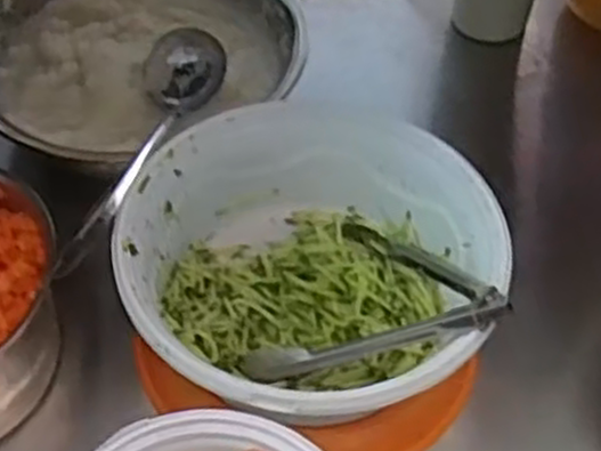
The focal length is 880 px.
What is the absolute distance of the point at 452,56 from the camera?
2.952ft

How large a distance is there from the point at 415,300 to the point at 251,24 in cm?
30.1

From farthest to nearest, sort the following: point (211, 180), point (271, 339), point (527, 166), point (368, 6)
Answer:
point (527, 166) > point (368, 6) > point (211, 180) > point (271, 339)

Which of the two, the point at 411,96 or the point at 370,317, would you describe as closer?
the point at 370,317

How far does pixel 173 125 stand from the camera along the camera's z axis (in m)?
0.694

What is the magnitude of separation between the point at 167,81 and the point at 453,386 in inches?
13.22

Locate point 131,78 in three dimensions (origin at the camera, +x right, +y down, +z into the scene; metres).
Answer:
(-0.139, -0.121, 0.719)

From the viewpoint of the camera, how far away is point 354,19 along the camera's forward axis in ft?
2.911

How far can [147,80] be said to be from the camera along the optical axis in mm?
721

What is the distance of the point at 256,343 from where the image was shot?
583 mm

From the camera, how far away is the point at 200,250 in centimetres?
64.8

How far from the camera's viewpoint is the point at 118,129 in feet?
2.264

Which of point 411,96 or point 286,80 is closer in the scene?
point 286,80

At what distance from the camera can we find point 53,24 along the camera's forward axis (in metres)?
0.791

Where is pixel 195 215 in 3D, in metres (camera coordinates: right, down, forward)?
(-0.077, -0.008, 0.646)

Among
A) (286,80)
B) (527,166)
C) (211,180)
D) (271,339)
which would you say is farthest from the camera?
(527,166)

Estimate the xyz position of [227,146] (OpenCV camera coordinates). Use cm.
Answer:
(-5.3, -5.7, 64.1)

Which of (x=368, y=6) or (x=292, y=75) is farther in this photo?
(x=368, y=6)

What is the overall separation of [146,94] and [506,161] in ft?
1.314

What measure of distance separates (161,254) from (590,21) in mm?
539

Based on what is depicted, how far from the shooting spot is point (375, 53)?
0.870 meters

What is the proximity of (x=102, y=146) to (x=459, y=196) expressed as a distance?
27.2 cm

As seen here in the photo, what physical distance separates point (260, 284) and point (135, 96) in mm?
210
